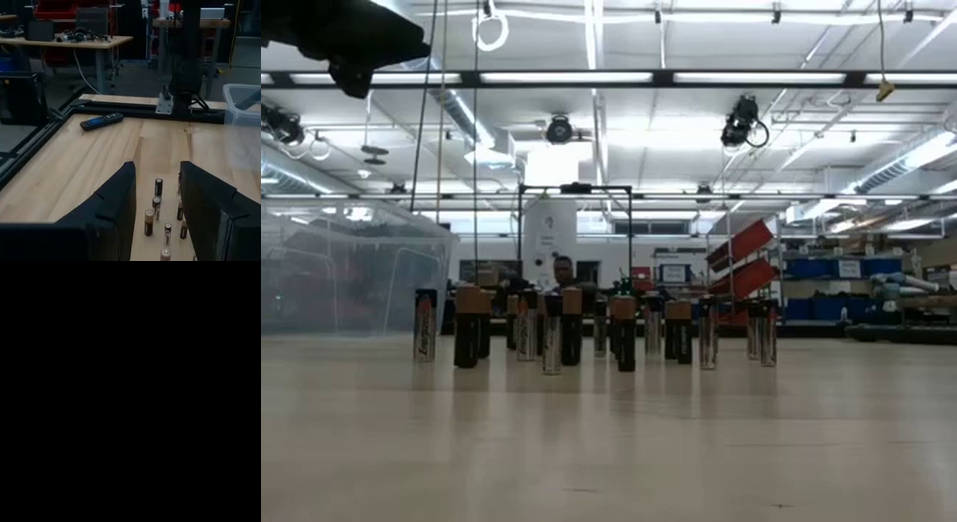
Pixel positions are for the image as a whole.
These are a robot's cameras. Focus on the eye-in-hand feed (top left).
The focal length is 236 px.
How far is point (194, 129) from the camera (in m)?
0.702
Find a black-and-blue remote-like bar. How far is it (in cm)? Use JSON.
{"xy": [103, 120], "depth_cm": 72.4}
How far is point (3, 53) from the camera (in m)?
3.087
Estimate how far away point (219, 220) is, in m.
0.065
